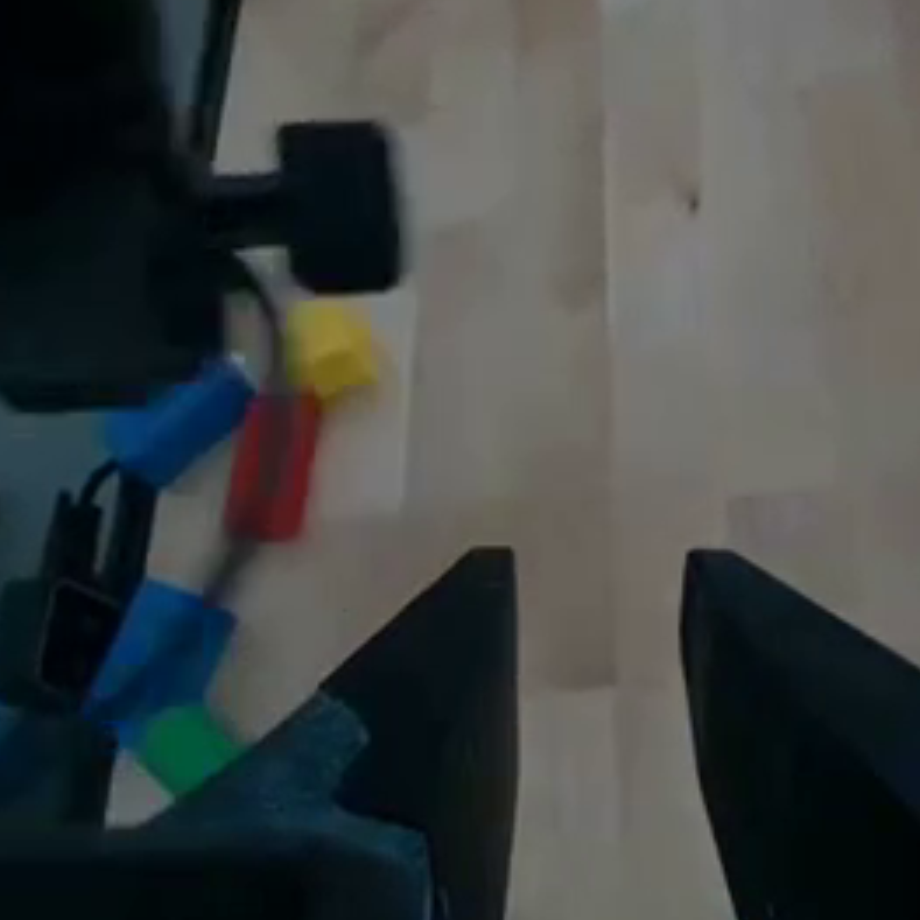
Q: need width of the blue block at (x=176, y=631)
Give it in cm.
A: around 4 cm
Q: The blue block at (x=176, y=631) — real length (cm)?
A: around 6 cm
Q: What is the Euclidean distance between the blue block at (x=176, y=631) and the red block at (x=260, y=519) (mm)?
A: around 59 mm
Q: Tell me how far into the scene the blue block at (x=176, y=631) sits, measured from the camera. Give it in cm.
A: around 43 cm
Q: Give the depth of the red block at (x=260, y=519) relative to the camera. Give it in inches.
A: around 18 in
